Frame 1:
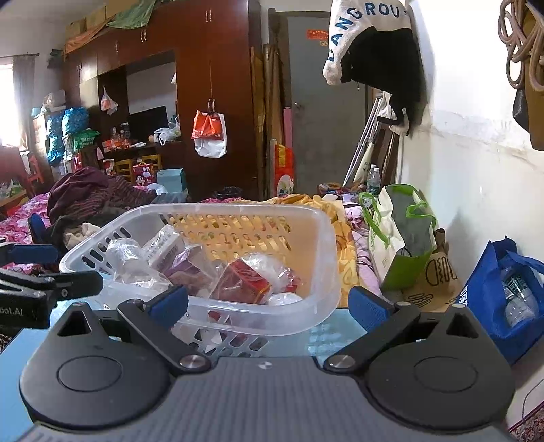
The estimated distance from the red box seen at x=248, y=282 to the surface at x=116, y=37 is 326 cm.
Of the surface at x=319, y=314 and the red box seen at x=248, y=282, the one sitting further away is the red box seen at x=248, y=282.
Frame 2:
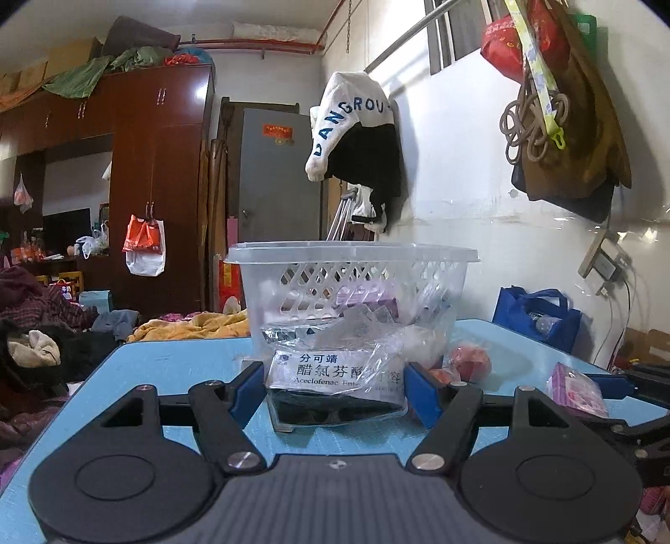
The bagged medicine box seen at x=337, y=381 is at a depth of 13 cm.
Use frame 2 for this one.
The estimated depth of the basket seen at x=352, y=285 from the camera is 30 cm.
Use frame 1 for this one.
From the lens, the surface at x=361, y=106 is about 225 cm away.
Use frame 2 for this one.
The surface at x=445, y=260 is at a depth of 31 cm.
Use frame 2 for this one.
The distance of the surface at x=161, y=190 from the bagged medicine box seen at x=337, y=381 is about 248 cm.
